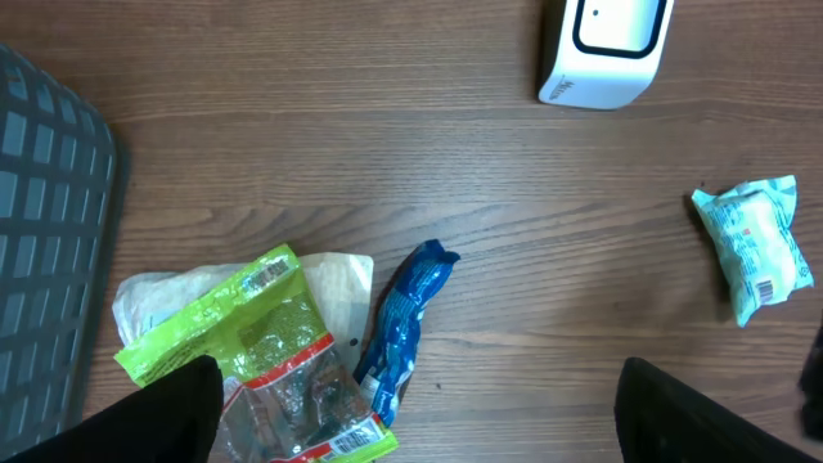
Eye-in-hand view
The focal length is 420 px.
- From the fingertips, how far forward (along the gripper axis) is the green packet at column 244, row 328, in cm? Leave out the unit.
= 18.0
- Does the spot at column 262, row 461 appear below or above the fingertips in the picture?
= below
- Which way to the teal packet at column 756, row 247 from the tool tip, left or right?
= right
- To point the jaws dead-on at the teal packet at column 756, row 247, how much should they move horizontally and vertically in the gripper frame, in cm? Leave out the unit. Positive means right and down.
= (30.5, 10.1)
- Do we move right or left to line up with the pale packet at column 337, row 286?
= left
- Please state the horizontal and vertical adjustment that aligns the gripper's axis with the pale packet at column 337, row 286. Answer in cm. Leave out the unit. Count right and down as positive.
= (-6.8, 13.6)
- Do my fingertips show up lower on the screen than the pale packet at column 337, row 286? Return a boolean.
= true
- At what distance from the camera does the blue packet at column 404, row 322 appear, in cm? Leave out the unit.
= 35.0
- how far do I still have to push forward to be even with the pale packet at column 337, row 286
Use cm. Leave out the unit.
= 24.5
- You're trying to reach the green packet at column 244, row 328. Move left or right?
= left
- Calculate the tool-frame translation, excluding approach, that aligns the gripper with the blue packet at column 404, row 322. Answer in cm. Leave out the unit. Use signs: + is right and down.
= (-0.8, 14.9)
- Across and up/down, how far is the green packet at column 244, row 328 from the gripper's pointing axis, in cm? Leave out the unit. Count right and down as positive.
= (-12.8, 13.2)
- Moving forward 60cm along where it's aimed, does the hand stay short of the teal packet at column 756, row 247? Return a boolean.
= false
